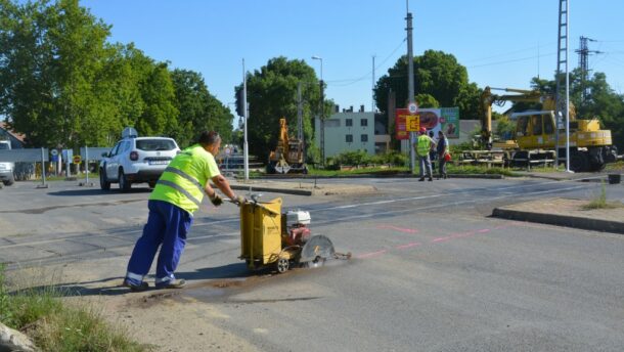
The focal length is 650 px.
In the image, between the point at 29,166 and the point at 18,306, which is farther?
the point at 29,166

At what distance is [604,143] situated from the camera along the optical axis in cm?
3058

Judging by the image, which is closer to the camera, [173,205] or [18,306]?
[18,306]

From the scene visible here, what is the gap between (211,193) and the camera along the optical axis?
6.91 metres

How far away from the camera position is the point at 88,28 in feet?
184

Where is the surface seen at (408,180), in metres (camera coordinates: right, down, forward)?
(3.43, 0.16, 22.98)

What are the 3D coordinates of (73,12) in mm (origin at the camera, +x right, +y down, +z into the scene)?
(-20389, -13927, 55312)

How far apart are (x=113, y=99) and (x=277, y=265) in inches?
2208

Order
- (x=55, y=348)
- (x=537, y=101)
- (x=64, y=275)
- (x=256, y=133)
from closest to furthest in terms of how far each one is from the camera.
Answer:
(x=55, y=348) → (x=64, y=275) → (x=537, y=101) → (x=256, y=133)

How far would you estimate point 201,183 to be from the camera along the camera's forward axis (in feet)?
22.4

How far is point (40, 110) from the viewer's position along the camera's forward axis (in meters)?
54.9

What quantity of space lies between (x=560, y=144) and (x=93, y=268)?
88.0 ft

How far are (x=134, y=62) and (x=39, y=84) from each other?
41.8 feet

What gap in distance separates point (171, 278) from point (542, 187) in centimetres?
1457

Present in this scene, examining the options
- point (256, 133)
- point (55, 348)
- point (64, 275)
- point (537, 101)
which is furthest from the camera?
point (256, 133)

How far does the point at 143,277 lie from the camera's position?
6.64 m

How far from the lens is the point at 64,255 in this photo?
29.3 feet

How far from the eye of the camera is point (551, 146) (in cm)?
3131

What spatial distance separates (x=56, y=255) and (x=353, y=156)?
133 feet

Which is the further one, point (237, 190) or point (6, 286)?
point (237, 190)

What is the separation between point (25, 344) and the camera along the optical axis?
4426mm

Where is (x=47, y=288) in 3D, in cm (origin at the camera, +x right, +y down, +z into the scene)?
(-248, 105, 607)

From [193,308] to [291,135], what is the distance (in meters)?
66.8
